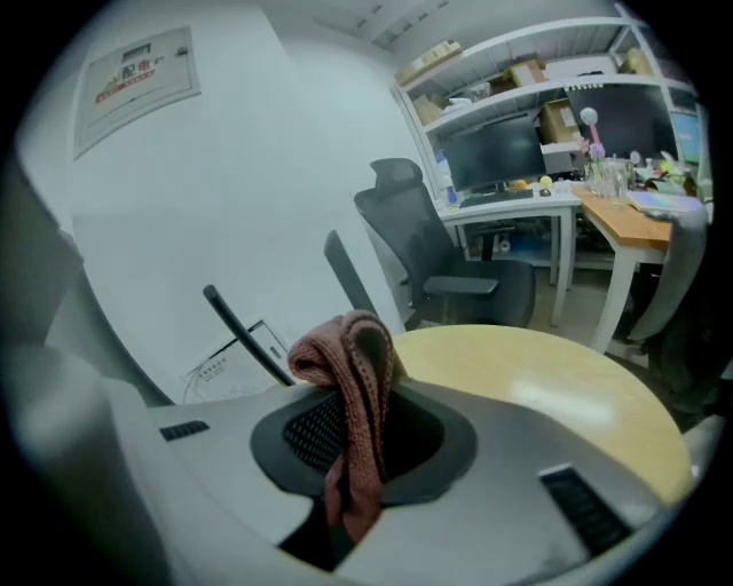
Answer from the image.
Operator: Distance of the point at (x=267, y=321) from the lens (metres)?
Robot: about 0.48 metres
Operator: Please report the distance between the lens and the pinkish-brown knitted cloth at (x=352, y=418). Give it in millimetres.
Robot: about 79 millimetres
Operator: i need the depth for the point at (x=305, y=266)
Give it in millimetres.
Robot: about 543 millimetres
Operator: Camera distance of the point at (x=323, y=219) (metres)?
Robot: about 0.57 metres
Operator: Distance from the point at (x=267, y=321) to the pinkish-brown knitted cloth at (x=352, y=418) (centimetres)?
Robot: about 50 centimetres
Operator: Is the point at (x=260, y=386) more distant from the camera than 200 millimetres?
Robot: yep
